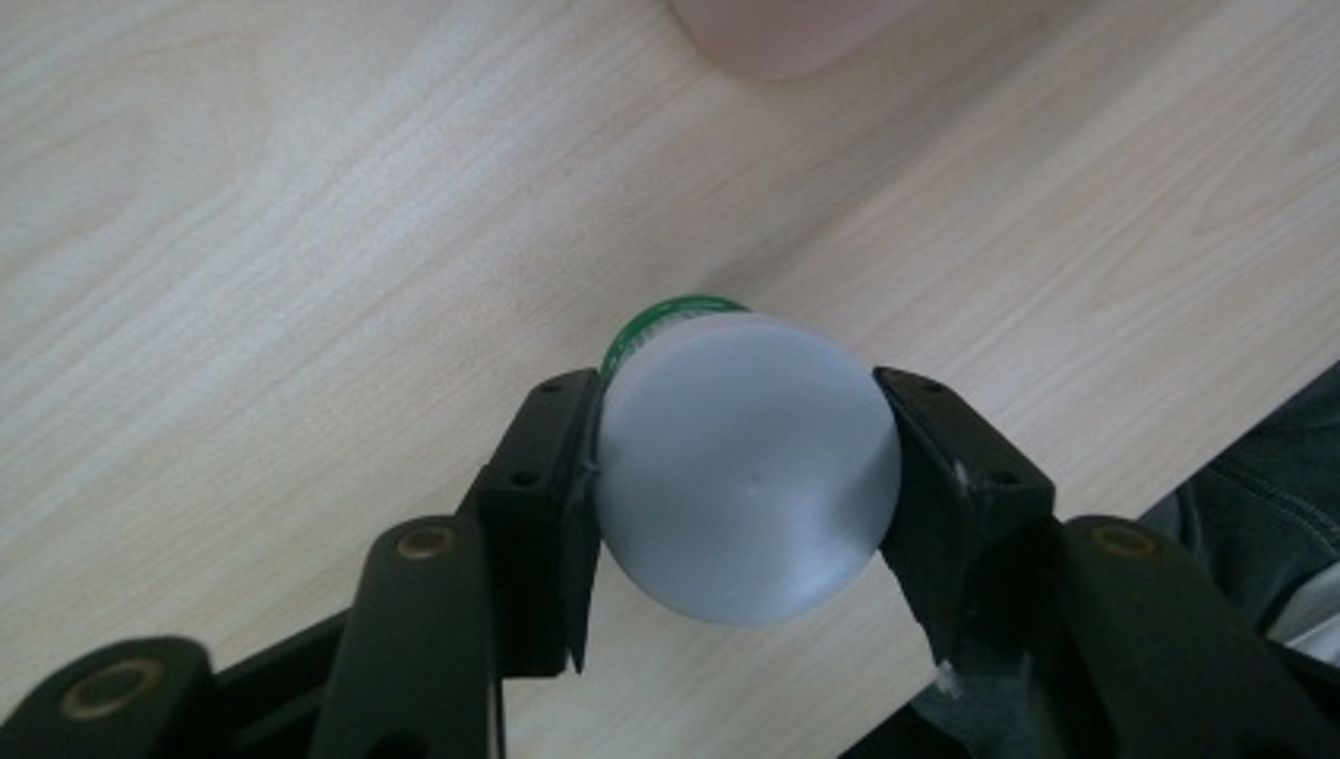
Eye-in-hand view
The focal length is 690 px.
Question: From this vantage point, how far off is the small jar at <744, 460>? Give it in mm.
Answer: The depth is 84mm.

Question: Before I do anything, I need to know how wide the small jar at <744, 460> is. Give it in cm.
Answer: It measures about 3.9cm.

